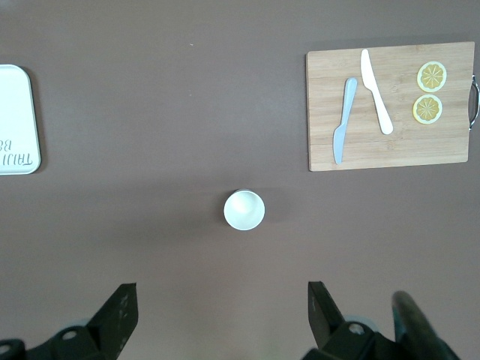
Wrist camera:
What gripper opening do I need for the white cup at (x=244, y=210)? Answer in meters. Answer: 0.082m
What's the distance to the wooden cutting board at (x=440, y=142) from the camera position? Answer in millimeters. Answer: 599mm
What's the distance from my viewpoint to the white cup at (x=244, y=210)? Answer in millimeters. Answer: 604mm
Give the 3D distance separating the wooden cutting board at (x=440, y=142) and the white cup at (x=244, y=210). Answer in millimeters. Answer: 433mm
